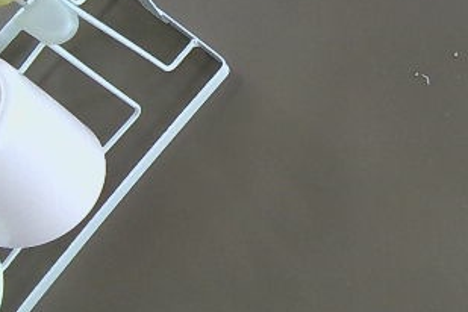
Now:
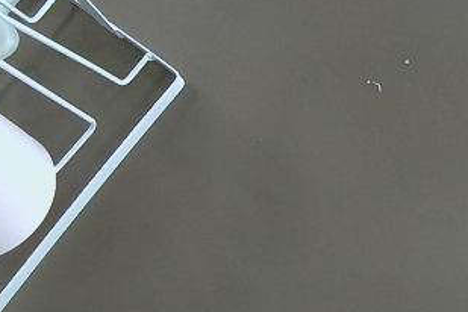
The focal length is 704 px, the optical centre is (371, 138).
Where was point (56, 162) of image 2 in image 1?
[103, 149]
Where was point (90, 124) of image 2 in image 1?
[134, 110]
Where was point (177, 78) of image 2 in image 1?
[223, 65]
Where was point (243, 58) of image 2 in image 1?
[289, 46]
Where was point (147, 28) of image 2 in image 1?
[193, 13]
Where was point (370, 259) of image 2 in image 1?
[415, 255]
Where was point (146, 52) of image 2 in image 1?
[192, 38]
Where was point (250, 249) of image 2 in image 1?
[294, 241]
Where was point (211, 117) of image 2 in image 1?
[256, 106]
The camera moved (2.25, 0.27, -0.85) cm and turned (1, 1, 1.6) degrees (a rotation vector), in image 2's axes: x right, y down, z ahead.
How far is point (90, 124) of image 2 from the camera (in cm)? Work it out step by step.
In image 1: (134, 110)
Lens distortion: small
With the camera's turn undone = (134, 110) rotated by (-1, -1, -1.6) degrees = (120, 129)
Parallax in x = 120 - 90 = 30 px
Pixels from centre = 120 - 371 = -251 px
Depth = (focal length × move right - pixels from centre × move ahead) / parallax = (704 × 2.25 - (-251) × (-0.85)) / 30 = (1584 - 213.35) / 30 = 1370.65 / 30 = 45.7 cm
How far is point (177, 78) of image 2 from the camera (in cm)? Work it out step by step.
In image 1: (223, 65)
Lens distortion: small
With the camera's turn undone = (223, 65) rotated by (-1, -1, -1.6) degrees = (209, 81)
Parallax in x = 209 - 177 = 32 px
Pixels from centre = 209 - 371 = -162 px
Depth = (focal length × move right - pixels from centre × move ahead) / parallax = (704 × 2.25 - (-162) × (-0.85)) / 32 = (1584 - 137.7) / 32 = 1446.3 / 32 = 45.2 cm
